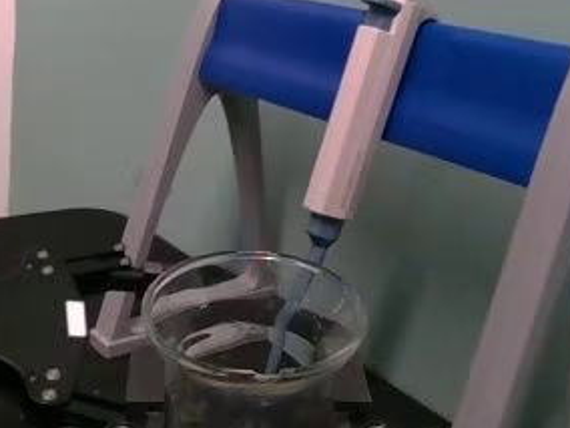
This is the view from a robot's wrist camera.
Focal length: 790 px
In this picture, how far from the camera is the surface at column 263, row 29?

Its depth is about 50.2 centimeters.

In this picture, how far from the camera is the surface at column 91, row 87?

Its depth is about 87.0 centimeters.

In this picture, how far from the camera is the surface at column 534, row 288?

Its depth is about 36.3 centimeters.

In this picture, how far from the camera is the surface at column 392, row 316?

Its depth is about 59.3 centimeters.

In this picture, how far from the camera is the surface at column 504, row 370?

Its depth is about 37.0 centimeters.

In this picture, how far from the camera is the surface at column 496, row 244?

Its depth is about 52.2 centimeters.

